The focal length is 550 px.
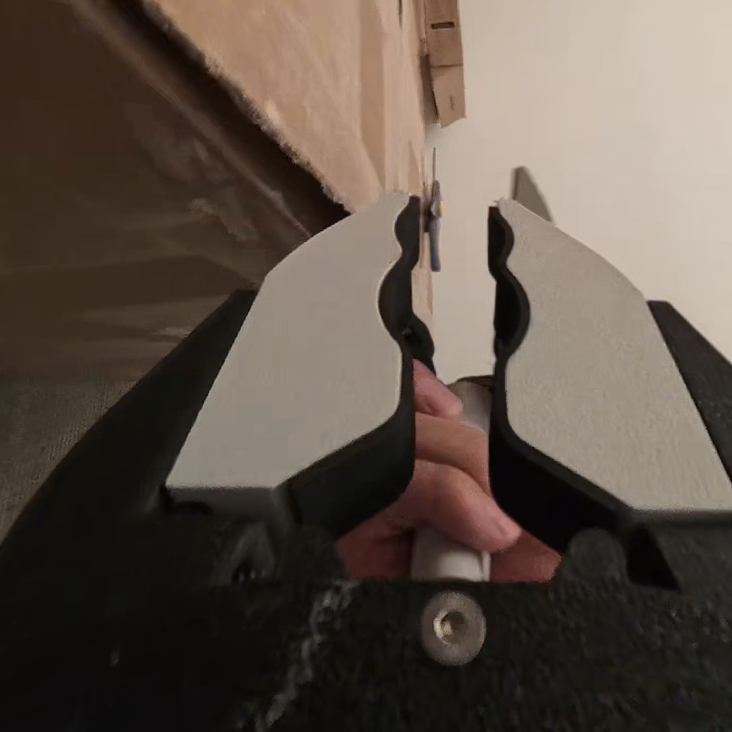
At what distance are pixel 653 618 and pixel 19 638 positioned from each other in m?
0.058

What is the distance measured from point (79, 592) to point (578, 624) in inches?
1.89

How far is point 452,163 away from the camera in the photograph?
1.423 metres

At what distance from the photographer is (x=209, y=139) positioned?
0.396 ft

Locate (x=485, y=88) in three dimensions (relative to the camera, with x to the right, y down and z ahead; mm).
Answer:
(348, -807, 1433)

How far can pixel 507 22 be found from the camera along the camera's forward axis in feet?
4.742

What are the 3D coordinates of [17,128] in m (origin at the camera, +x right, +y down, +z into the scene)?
(-0.067, -0.048, 0.113)

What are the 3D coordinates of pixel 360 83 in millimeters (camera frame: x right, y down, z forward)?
(-2, -112, 201)

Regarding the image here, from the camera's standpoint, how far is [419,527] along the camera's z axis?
0.210 m

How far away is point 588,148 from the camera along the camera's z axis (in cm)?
134.9

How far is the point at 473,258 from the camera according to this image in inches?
54.24

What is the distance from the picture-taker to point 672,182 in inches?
50.86

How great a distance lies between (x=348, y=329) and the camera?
0.088 m

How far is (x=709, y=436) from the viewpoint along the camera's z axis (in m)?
0.068
